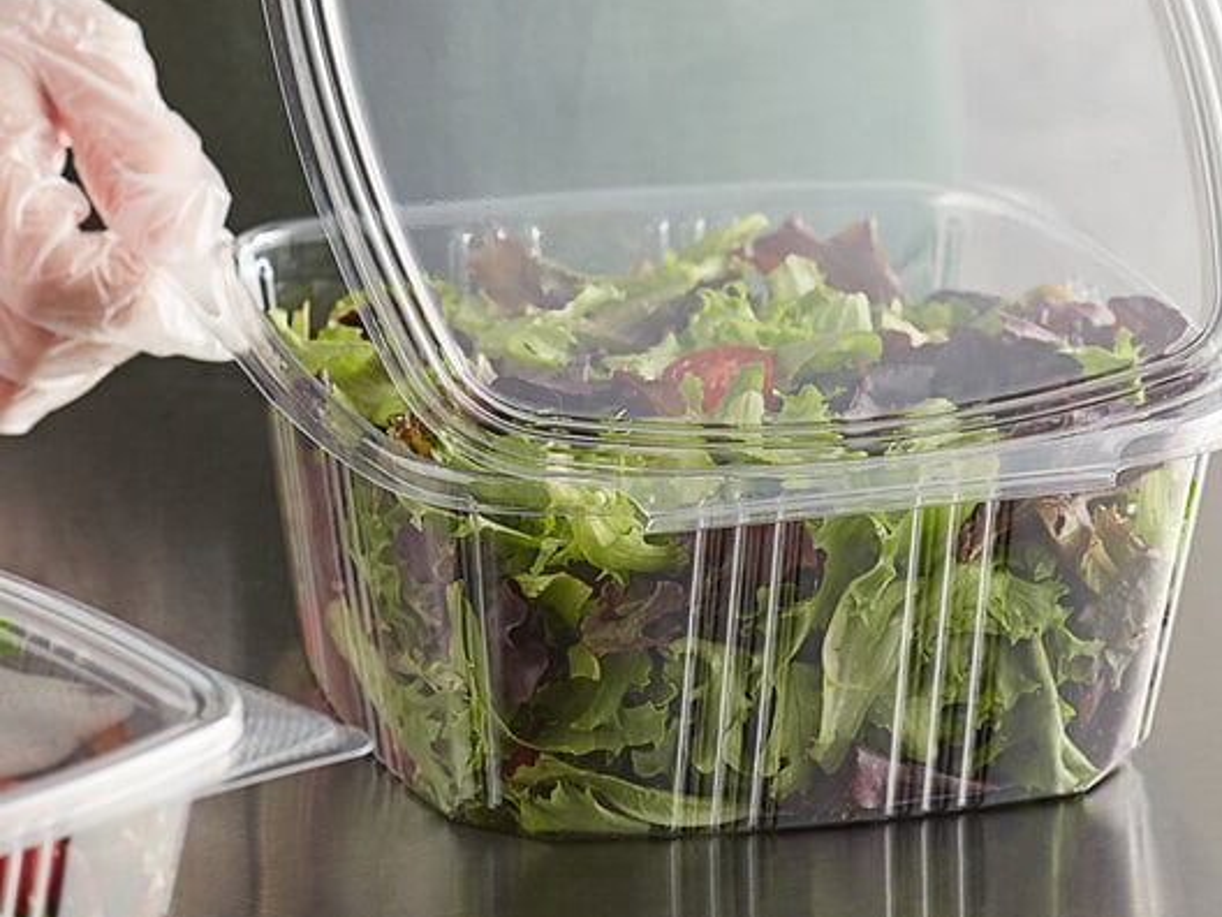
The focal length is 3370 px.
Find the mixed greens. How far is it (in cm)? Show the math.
Location: (737, 612)
Edge pixels: (299, 563), (1181, 543)
Apparent size = sqrt((1181 - 299)**2 + (563 - 543)**2) = 882 px
Real size ~ 16.3 cm
Distance from the camera = focal length * real size / apparent size = 3370 * 16.3 / 882 = 62.3 cm
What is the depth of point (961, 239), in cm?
72.1
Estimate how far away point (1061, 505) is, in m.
0.62
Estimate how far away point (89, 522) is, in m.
0.79
